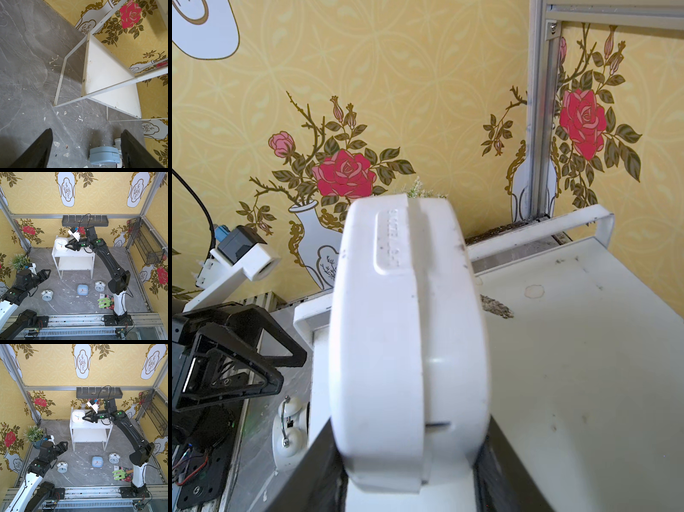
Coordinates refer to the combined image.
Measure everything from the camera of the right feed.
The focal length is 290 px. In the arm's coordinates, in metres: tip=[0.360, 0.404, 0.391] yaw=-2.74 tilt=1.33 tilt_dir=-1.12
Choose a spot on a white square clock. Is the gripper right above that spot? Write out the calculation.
White square clock: pixel (408, 345)
Going straight down, the gripper lands at: (407, 421)
Offset right in the picture ≈ 0.008 m
Offset up in the picture ≈ -0.001 m
Picture right, in the arm's axes = (cos(yaw), sin(yaw)) = (cos(-2.74), sin(-2.74)) = (-0.920, -0.391)
Picture up, in the arm's axes = (-sin(yaw), cos(yaw)) = (0.391, -0.920)
Move = offset right × picture right + offset up × picture up = 0.008 × (-0.920, -0.391) + (-0.001) × (0.391, -0.920) = (-0.008, -0.002) m
Goal = tip + move = (0.360, 0.404) + (-0.008, -0.002) = (0.352, 0.402) m
Length of the move = √((-0.008)² + (-0.002)²) = 0.008 m
Lined up (within 0.02 m)? 0.008 < 0.02, so yes
